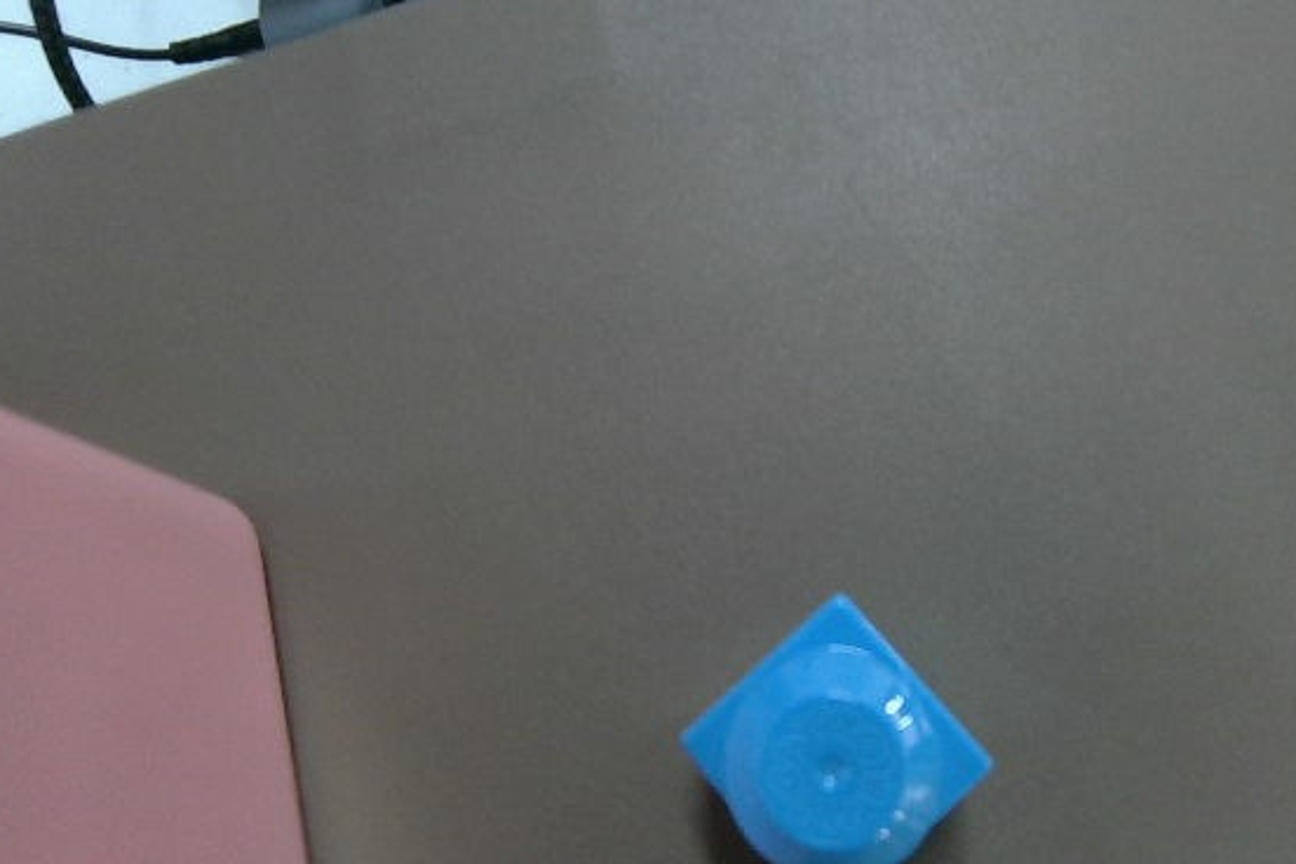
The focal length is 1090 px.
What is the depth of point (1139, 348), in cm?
19.4
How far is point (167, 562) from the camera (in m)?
0.16
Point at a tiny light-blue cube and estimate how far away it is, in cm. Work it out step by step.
Location: (832, 752)
Endpoints: (747, 839), (921, 681)
Apparent size = sqrt((921 - 747)^2 + (839 - 681)^2) = 235 px
Actual size: about 3.5 cm
Depth = focal length * actual size / apparent size = 1090 * 3.5 / 235 = 16.2 cm
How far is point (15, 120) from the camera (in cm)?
35.4
